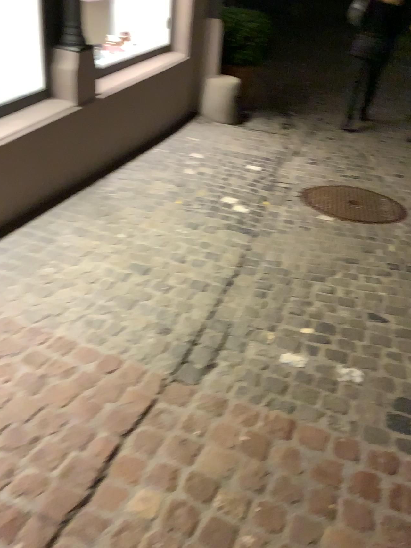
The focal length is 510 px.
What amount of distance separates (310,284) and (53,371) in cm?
132

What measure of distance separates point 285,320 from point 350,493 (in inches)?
34.6

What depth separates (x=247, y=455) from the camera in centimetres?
155

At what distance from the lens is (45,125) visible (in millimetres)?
2747

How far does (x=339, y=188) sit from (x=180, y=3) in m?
2.29

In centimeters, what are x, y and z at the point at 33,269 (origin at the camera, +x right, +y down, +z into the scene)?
(-78, -2, 232)

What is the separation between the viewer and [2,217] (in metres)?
2.58

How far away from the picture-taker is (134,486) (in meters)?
1.43

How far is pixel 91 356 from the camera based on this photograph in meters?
1.86

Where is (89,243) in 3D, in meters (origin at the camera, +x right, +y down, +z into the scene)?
(-0.60, -0.15, 2.60)

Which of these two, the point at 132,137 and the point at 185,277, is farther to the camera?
the point at 132,137

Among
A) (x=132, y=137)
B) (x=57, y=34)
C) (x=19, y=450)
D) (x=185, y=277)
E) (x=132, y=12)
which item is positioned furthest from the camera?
(x=132, y=12)

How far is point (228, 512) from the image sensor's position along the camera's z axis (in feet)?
4.48

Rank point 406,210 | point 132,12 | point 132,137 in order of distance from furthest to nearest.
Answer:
point 132,12 > point 132,137 > point 406,210

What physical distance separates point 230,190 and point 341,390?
2021 millimetres

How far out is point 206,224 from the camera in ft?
9.95

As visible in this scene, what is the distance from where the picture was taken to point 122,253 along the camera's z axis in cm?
257

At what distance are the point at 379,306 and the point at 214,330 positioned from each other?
83 centimetres

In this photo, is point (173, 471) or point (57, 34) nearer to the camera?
point (173, 471)

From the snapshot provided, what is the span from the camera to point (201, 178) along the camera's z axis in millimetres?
3700

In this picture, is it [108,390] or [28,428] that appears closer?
[28,428]

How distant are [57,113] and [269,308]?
5.39 feet

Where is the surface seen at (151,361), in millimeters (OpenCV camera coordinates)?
(-202, 327, 1896)
